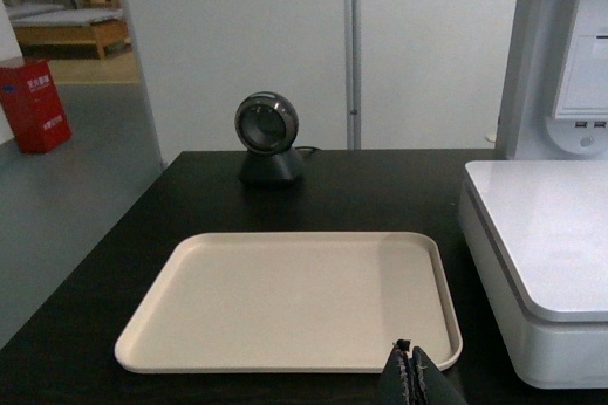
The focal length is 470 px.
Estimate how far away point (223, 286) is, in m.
0.498
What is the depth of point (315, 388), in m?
0.383
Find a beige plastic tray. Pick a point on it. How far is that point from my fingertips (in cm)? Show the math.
Where the fingertips would meet: at (404, 355), depth ≈ 10.0 cm
Beige plastic tray: at (286, 301), depth ≈ 47.5 cm
Ahead = object depth − fingertip depth = 47.5 − 10.0 = 37.5 cm
Right of the fingertips ≈ -8.7 cm
Down from the fingertips ≈ 3.0 cm
Straight-line distance = √(ahead² + right² + down²) = √(37.5² + (-8.7)² + 3.0²) = 38.6 cm
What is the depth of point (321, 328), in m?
0.439
